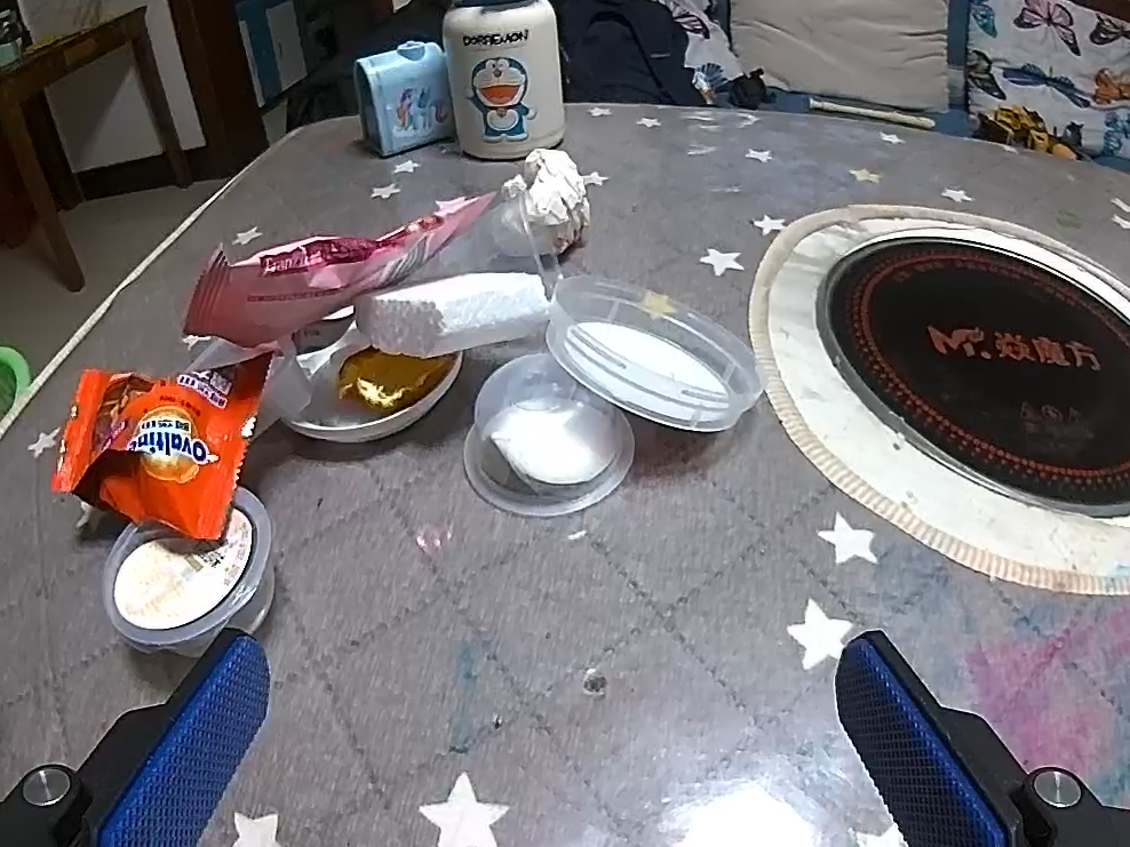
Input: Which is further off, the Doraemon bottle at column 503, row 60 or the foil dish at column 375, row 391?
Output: Doraemon bottle
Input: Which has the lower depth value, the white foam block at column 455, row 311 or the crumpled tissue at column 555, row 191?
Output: white foam block
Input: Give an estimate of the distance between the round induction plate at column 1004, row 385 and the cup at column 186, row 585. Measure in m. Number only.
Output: 0.370
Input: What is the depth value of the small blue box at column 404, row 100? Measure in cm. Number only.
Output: 51.8
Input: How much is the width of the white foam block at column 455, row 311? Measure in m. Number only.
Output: 0.028
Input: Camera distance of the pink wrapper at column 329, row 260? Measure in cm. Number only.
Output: 24.3
